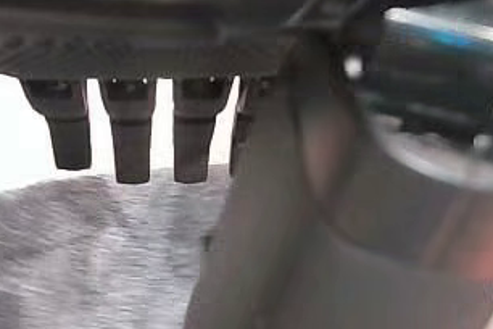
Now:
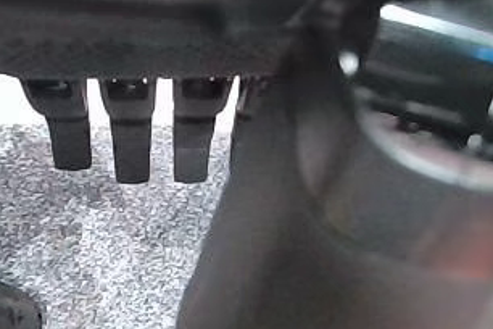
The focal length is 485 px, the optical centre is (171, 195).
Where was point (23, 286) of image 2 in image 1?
out of view
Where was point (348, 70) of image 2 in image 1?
on the gripper
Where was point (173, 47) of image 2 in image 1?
on the gripper
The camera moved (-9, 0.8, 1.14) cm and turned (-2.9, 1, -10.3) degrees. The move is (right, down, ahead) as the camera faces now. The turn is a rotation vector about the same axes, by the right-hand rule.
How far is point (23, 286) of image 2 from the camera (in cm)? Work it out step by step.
Same point in image 1: out of view, so can't triangulate
Estimated depth ≈ 45.6 cm
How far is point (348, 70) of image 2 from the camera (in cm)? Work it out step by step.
Same point in image 1: it moves with the camera, so can't triangulate
Estimated depth ≈ 5.1 cm
